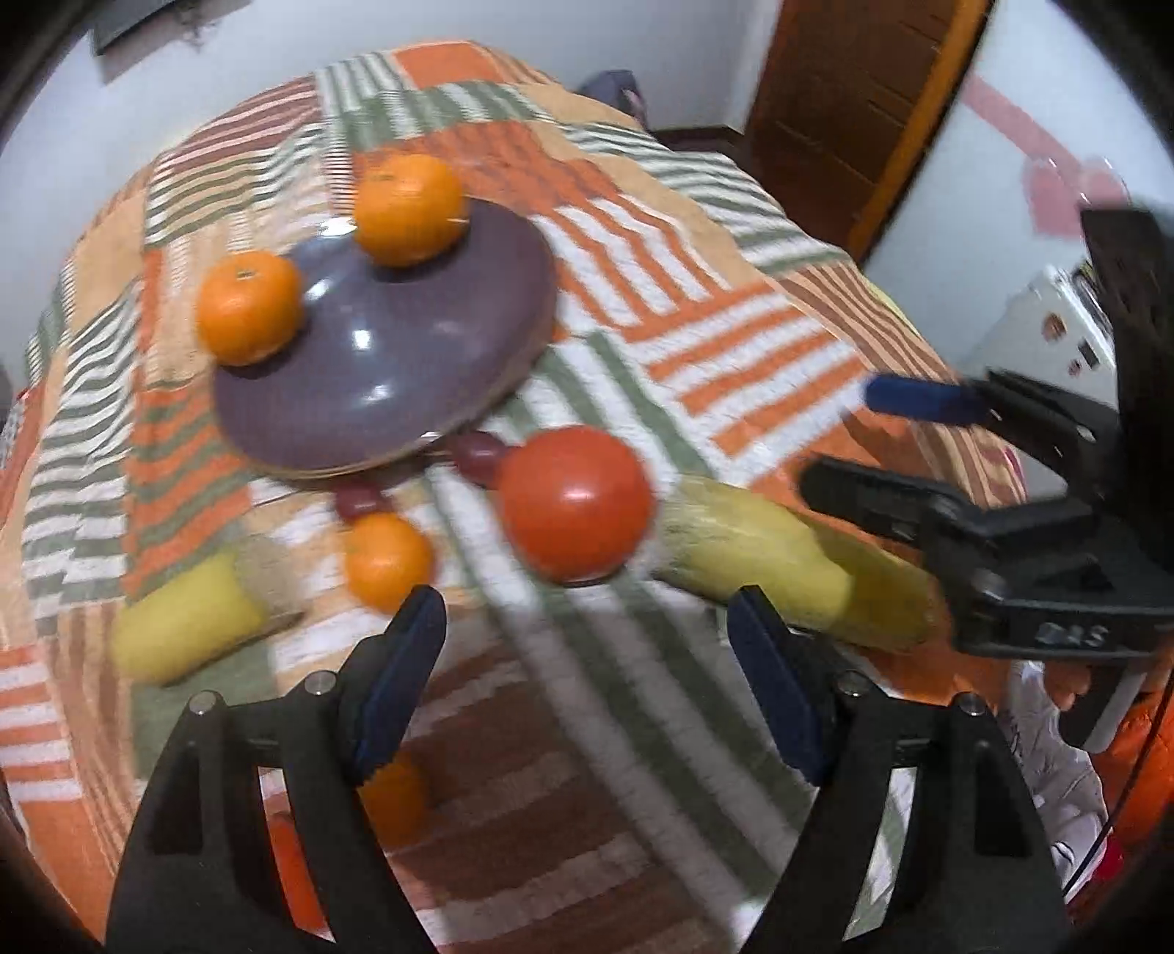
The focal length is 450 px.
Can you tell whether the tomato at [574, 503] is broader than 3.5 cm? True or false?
True
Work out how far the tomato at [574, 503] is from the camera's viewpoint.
12.4 cm
